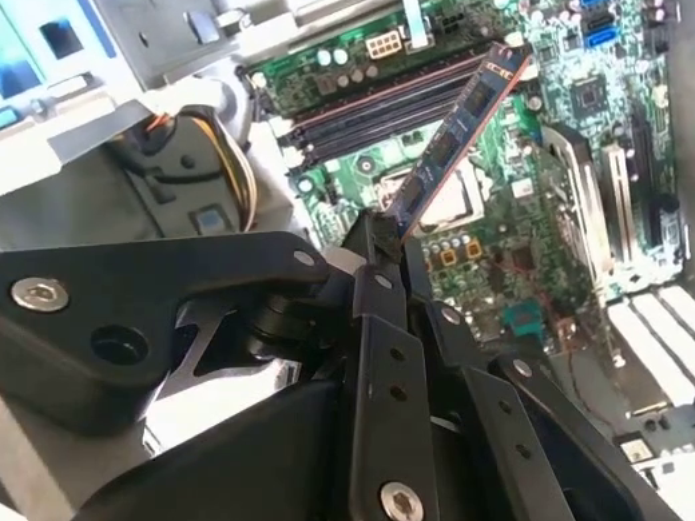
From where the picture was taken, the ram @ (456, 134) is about 151 millimetres away.
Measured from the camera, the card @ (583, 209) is 288 millimetres away.
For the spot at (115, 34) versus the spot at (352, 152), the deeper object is the spot at (352, 152).
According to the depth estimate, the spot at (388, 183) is 356 millimetres from the camera.
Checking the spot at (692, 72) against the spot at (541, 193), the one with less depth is the spot at (692, 72).
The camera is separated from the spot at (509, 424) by 85 millimetres.
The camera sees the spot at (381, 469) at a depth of 66 millimetres.
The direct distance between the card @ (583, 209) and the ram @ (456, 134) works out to 170 millimetres.
